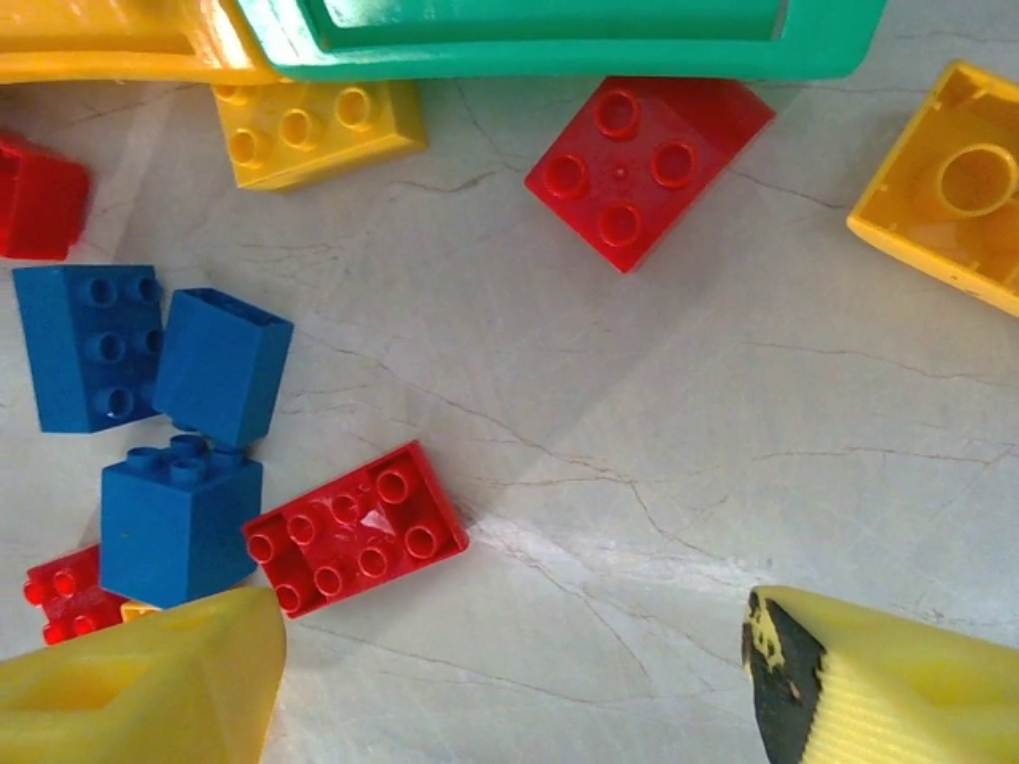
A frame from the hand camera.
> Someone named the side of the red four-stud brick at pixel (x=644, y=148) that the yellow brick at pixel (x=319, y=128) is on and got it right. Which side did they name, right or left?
left
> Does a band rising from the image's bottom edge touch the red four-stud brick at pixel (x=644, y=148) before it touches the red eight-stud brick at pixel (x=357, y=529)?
no
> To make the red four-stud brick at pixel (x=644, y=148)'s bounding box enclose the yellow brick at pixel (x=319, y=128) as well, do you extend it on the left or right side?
left
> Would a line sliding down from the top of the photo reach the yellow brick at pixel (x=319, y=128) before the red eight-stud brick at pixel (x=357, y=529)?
yes
